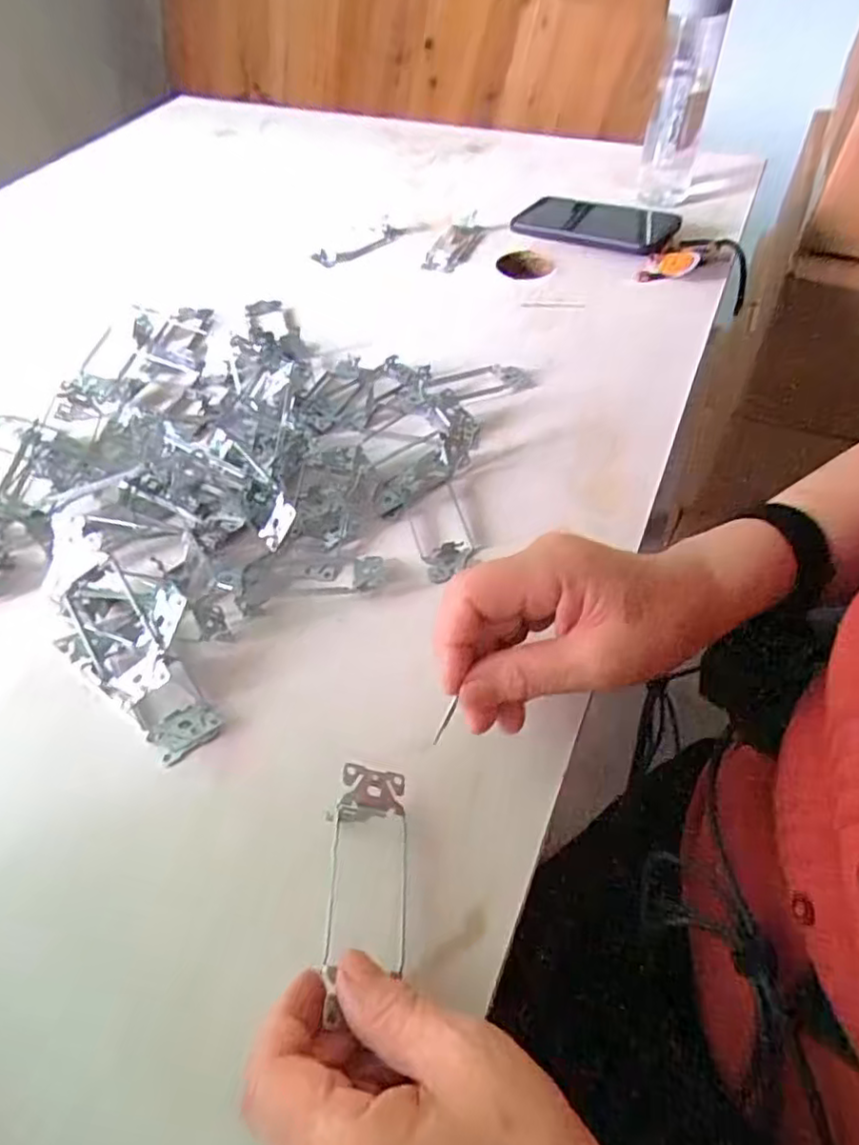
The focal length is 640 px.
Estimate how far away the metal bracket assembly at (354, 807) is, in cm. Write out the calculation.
Opposite edges: (360, 764), (341, 1026)
Real size ≈ 11.8 cm
Apparent size = sqrt((360 - 341)^2 + (1026 - 764)^2) = 263 px
Distance from the camera = focal length * real size / apparent size = 640 * 11.8 / 263 = 28.7 cm
